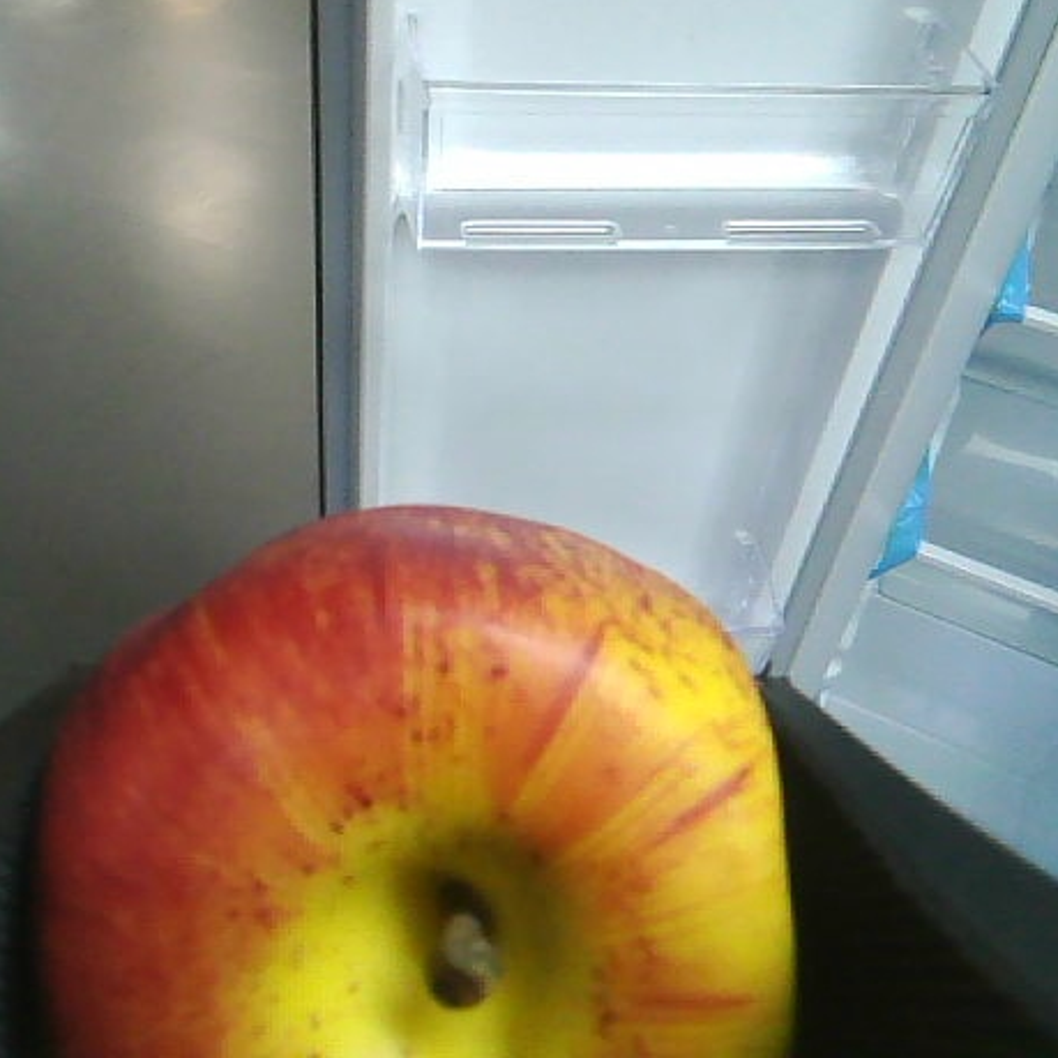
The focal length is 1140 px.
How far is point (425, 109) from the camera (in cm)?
50.9
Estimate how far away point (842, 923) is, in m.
0.085
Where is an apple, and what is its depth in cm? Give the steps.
Location: (422, 794)
Endpoints: (47, 782), (777, 782)
Span in pixels = 777 - 47 = 730 px
Physical span ≈ 5.8 cm
Distance = focal length · physical span / span in pixels = 1140 · 5.8 / 730 = 9.1 cm
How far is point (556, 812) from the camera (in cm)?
8.6
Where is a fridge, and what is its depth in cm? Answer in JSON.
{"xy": [750, 268], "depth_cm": 68.8}
